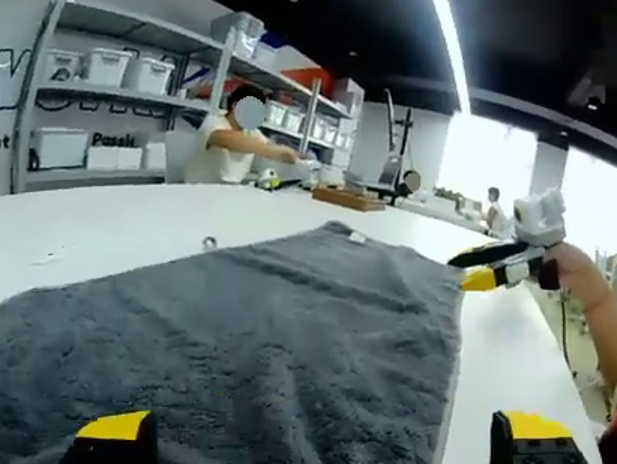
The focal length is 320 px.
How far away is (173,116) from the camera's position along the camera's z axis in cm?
275.1

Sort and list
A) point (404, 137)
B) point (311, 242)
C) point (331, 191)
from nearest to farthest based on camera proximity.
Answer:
point (311, 242), point (331, 191), point (404, 137)

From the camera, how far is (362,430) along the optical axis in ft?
0.48

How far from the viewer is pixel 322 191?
1448 millimetres

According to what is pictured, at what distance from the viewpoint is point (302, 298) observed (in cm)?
31.9

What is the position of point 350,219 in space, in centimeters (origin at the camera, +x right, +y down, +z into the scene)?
(13.2, -3.9, 99.6)

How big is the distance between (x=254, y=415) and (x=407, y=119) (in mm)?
2387

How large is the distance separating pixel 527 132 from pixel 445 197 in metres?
3.06

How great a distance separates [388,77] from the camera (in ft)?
16.51

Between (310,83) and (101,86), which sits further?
(310,83)

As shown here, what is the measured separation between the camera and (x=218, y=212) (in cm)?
71.5

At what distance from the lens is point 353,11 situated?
3.10 metres

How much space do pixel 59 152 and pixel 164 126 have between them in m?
1.26

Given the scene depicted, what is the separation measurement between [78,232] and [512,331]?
657 millimetres

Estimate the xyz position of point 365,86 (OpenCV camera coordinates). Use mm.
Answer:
(1050, -2820, 5585)

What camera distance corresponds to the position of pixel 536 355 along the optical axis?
0.29 m

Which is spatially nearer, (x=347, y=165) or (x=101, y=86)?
(x=101, y=86)

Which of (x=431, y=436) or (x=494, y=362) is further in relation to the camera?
(x=494, y=362)

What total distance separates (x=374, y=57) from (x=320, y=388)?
514.8 cm

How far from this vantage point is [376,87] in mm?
5553

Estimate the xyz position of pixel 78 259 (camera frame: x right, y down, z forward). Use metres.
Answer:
(-0.278, 0.022, 0.311)

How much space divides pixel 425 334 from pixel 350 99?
5.26 metres

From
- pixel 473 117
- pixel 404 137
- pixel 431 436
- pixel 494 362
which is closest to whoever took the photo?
pixel 431 436
